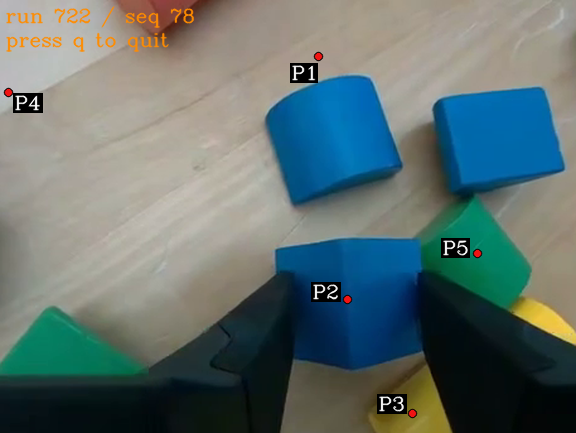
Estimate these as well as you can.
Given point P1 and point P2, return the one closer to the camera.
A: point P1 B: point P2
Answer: B
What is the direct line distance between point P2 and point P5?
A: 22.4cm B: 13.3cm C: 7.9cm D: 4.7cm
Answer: D
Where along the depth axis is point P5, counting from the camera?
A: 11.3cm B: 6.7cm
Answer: A
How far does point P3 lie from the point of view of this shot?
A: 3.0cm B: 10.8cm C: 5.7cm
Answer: B
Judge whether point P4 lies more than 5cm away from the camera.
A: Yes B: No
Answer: A
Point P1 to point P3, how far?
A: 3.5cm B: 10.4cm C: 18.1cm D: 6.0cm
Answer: B
